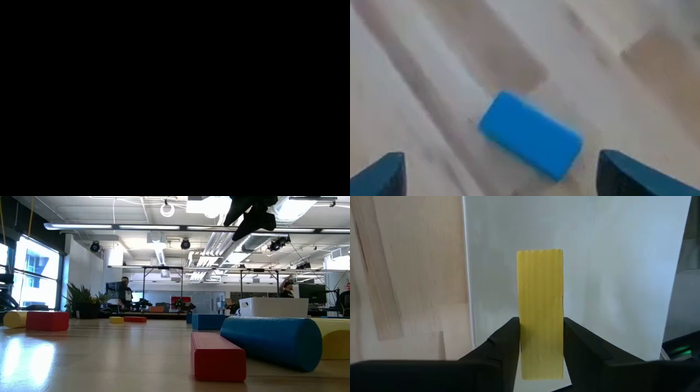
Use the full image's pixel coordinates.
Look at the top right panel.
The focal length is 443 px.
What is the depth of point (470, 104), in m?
0.323
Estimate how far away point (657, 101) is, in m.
0.295
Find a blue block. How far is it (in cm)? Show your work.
Pixel: (531, 135)
Edges: (488, 109), (573, 162)
Apparent span = sqrt((573 - 488)^2 + (162 - 109)^2) = 100 px
Physical span ≈ 6.3 cm
Depth = focal length * physical span / apparent span = 443 * 6.3 / 100 = 27.9 cm
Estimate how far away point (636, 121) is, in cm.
29.4
